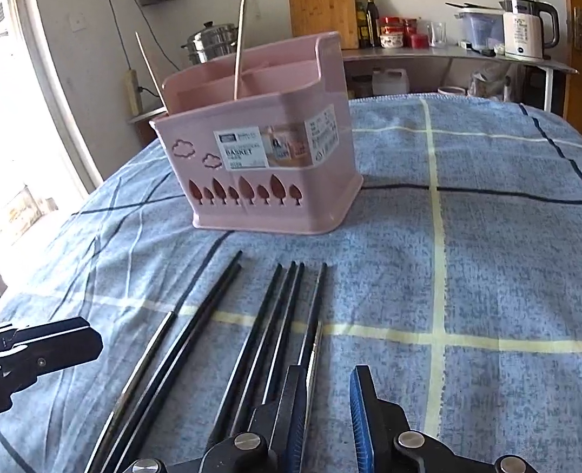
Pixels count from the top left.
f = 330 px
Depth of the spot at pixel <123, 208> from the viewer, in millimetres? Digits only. 396
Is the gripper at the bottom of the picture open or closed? The gripper is open, with a gap between its black fingers.
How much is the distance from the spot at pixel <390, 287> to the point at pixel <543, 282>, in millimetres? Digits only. 96
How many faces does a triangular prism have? A triangular prism has five faces.
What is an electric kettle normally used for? Boiling water
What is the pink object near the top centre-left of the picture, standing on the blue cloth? It is a pink plastic basket with a label on its front.
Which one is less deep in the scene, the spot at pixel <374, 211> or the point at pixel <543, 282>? point at pixel <543, 282>
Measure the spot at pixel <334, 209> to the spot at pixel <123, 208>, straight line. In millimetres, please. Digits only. 290
